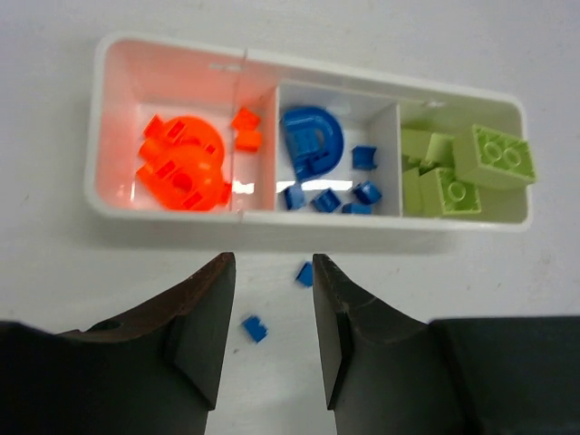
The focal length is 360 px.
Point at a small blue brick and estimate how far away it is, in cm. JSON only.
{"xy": [252, 325], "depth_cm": 23.7}
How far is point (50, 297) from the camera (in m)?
0.212
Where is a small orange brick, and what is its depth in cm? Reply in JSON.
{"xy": [248, 140], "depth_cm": 23.7}
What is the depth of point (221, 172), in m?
0.229
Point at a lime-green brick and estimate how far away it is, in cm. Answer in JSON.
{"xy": [494, 159], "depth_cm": 22.5}
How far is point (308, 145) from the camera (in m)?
0.243
